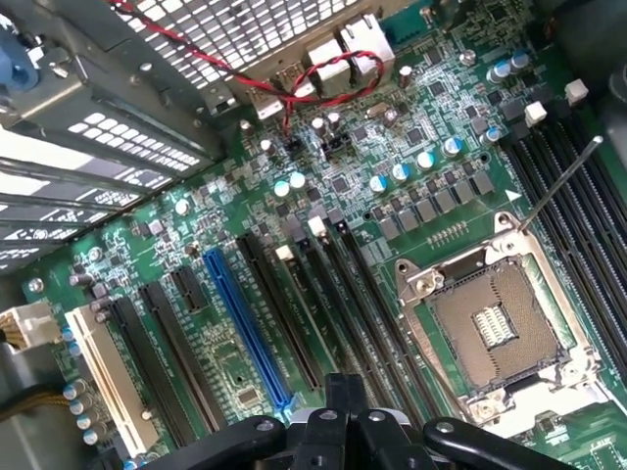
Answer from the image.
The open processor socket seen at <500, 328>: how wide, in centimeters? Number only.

7.7

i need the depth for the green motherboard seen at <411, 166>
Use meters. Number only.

0.202

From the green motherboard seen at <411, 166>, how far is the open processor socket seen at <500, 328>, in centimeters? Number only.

9.5

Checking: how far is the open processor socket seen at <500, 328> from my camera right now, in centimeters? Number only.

19.8

